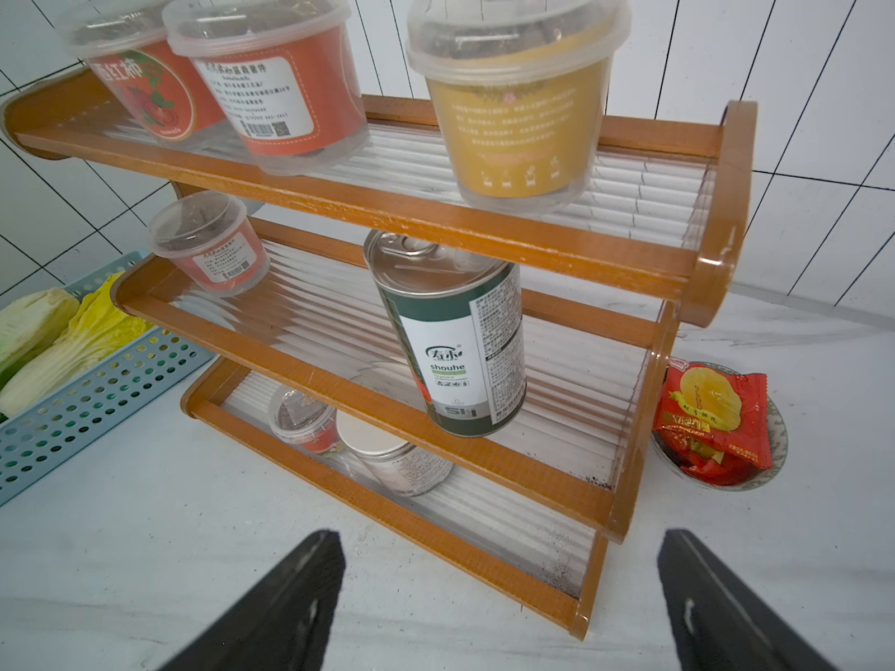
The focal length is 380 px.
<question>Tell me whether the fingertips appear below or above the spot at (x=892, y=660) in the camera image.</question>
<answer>The fingertips appear above the spot at (x=892, y=660) in the camera image.</answer>
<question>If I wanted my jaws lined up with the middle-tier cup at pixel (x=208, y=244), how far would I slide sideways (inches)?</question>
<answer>Maybe 10.1 in left.</answer>
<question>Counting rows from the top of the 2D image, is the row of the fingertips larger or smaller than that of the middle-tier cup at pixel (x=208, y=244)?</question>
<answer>The row number is larger for the fingertips.</answer>
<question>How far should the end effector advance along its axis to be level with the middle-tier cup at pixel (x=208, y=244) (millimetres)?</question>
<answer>261 mm more.</answer>
